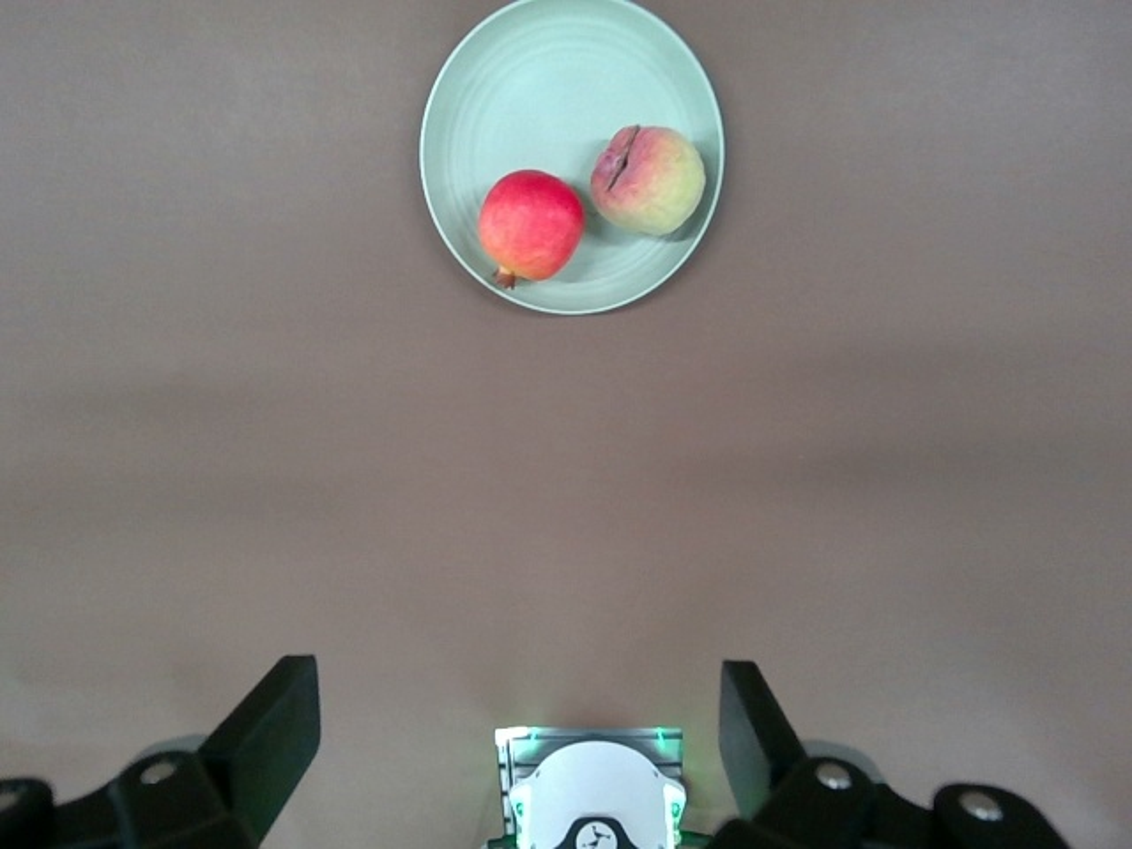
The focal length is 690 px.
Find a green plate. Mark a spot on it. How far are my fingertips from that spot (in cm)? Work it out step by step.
Where the fingertips would meet: pixel (525, 676), depth ≈ 16.4 cm
Green plate: pixel (536, 89), depth ≈ 51.2 cm
Ahead = object depth - fingertip depth = 51.2 - 16.4 = 34.8 cm
Right of the fingertips ≈ -1.5 cm
Down from the fingertips ≈ -31.4 cm
Total distance = √(ahead² + right² + down²) = √(34.8² + (-1.5)² + (-31.4)²) = 46.9 cm
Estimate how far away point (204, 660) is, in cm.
69.6
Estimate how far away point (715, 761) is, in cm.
71.1
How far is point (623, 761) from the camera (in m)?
0.690
